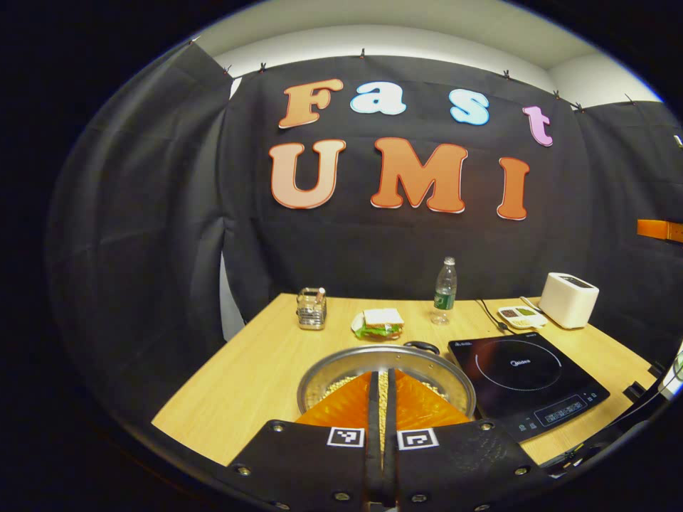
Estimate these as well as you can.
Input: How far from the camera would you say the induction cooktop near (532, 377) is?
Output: 25.3 centimetres.
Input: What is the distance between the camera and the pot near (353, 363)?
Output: 37.6 centimetres.
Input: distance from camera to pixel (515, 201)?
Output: 66.7 centimetres.
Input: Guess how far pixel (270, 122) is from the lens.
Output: 79.4 centimetres.
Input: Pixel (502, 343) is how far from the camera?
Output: 38.5 centimetres.
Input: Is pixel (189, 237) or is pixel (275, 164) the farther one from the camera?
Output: Pixel (275, 164).
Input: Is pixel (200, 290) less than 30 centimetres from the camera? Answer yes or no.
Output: No.
